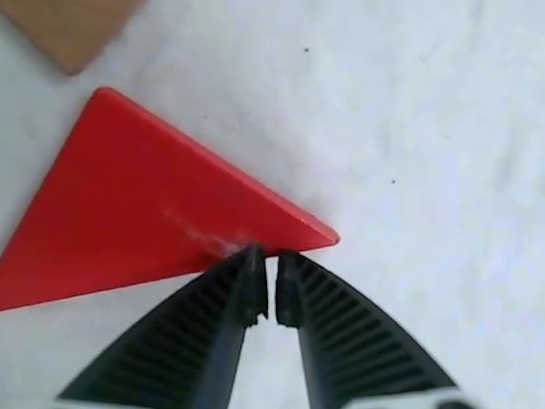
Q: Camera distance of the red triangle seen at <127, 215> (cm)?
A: 12.7 cm
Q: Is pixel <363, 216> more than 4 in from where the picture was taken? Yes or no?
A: yes
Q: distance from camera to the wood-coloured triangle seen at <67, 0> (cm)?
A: 12.1 cm
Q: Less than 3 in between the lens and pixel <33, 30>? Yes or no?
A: no
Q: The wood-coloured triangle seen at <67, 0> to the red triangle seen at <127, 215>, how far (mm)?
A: 55 mm
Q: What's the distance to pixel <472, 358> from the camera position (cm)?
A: 15.1 cm
